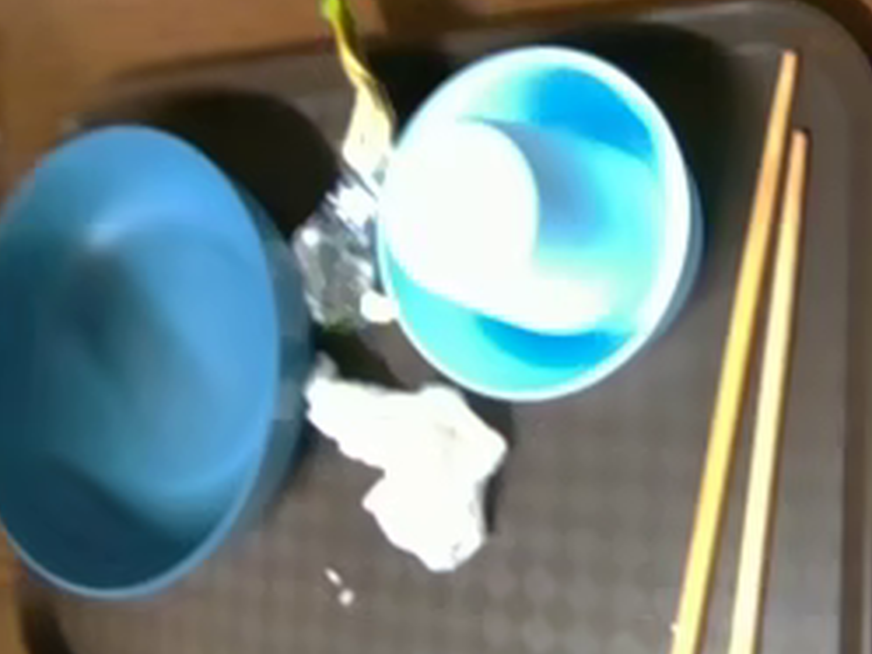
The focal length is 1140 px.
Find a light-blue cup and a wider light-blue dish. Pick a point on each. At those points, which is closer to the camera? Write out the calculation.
Light-blue cup: pixel (541, 208), depth ≈ 34.7 cm
Wider light-blue dish: pixel (138, 347), depth ≈ 54.7 cm
Comparison: 34.7 < 54.7
Closer to the camera: light-blue cup
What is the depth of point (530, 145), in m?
0.358
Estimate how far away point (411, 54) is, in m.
0.470
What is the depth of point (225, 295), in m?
0.518
